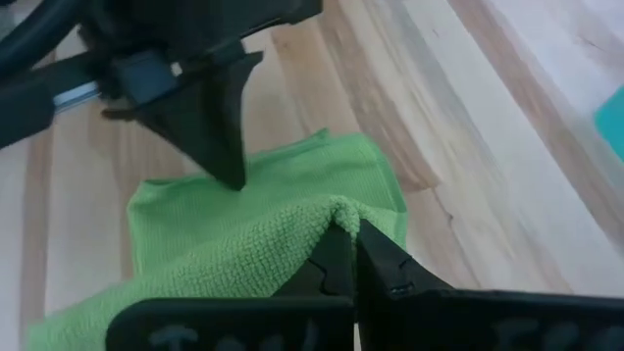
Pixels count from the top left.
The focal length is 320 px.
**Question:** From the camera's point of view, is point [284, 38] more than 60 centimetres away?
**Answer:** no

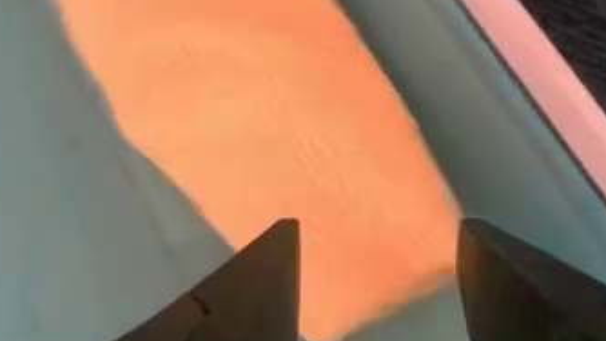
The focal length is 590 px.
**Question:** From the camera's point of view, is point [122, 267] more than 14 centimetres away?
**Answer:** yes

